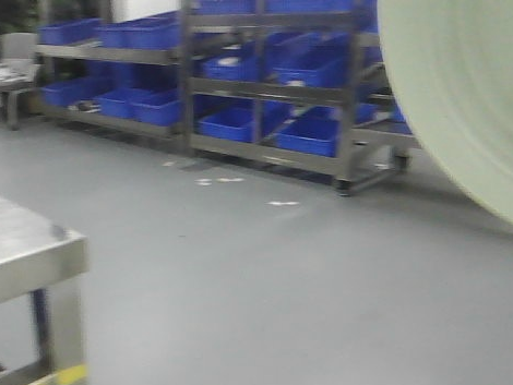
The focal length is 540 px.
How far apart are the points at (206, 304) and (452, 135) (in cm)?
179.4
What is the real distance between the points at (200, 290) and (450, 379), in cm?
94.9
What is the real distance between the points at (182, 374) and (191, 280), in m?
0.643
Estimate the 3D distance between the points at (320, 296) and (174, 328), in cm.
55.3
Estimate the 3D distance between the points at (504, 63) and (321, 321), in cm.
165.6
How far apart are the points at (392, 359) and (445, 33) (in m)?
1.492
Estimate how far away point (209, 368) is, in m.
1.636
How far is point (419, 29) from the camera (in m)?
0.246
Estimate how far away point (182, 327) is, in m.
1.851
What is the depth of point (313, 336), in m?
1.764
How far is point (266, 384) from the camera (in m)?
1.559
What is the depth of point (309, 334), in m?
1.782
